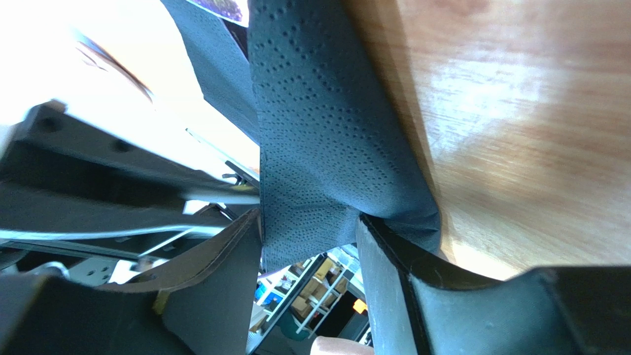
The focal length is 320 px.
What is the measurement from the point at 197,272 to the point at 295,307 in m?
5.277

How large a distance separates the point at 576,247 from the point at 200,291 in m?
0.082

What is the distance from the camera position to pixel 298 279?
4.794m

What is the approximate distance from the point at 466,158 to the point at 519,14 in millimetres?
37

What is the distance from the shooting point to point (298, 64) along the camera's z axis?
68mm

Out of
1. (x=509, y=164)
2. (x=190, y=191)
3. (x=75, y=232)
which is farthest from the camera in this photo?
(x=190, y=191)

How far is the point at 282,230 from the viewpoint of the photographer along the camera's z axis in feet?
0.440

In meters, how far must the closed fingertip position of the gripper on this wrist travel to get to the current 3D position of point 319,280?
5.177

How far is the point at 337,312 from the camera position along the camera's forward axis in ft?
16.069

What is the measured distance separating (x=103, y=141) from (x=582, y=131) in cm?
19.1

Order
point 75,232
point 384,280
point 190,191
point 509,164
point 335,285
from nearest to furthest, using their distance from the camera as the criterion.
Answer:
point 509,164 → point 384,280 → point 75,232 → point 190,191 → point 335,285

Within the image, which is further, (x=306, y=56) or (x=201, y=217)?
(x=201, y=217)

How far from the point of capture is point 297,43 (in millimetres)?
64

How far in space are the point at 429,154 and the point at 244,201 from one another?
121mm

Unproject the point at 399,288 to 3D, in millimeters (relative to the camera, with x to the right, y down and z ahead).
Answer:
(21, 26, 75)

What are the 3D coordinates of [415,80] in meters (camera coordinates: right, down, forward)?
(0.020, -0.018, 0.061)

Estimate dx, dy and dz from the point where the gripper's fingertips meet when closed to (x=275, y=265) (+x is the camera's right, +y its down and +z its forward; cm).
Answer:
(-1.6, 2.5, 0.1)

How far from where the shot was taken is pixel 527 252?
8.7cm

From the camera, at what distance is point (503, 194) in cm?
7.2

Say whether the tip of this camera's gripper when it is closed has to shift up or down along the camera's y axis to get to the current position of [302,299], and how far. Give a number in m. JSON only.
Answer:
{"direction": "down", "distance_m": 1.907}

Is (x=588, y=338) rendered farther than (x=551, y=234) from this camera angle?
No

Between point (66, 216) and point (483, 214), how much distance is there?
175 mm

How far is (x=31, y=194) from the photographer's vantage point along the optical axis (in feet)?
0.480

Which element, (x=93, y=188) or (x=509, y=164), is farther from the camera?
(x=93, y=188)

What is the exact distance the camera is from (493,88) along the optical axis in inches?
1.96

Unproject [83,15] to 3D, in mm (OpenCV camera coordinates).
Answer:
(-235, -166, 324)

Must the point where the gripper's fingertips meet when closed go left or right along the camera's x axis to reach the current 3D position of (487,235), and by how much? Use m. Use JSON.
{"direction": "right", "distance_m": 0.054}
